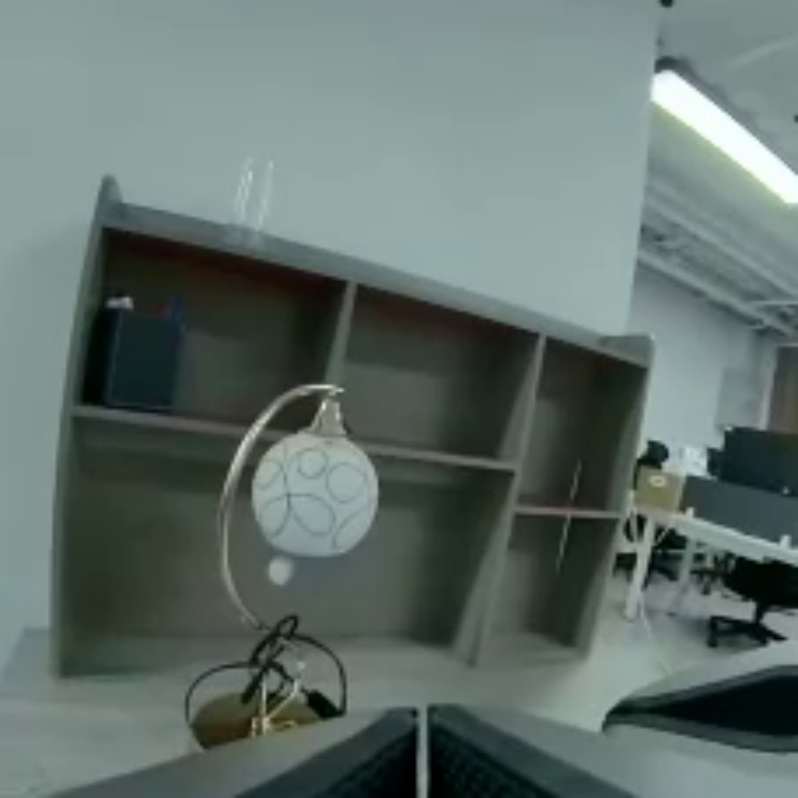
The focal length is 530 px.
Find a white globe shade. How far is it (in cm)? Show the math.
Position in the image: (309, 488)
Endpoints: (315, 432), (315, 558)
Apparent size = 558 - 432 = 126 px
True size: about 12.4 cm
Distance = focal length * true size / apparent size = 530 * 12.4 / 126 = 52.2 cm
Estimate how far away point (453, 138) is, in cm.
81.7
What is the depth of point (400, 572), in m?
0.89
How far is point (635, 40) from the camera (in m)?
0.96
